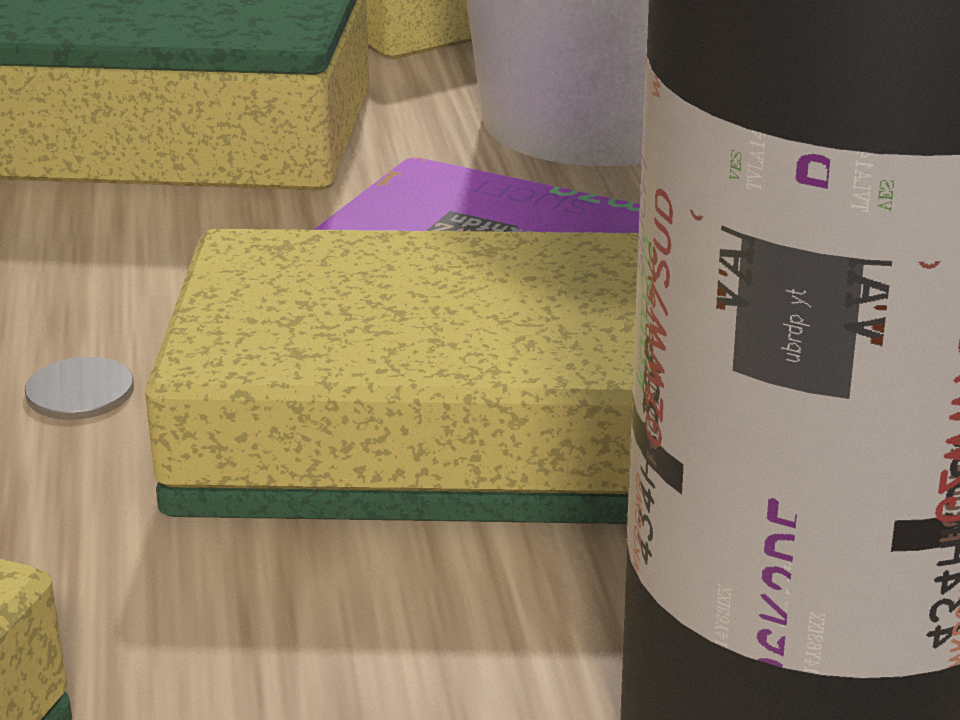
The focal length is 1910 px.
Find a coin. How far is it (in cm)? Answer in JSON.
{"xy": [79, 388], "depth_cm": 38.9}
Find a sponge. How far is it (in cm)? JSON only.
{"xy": [398, 377], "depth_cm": 34.1}
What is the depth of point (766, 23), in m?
0.21
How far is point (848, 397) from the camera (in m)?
0.23
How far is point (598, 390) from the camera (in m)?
0.34
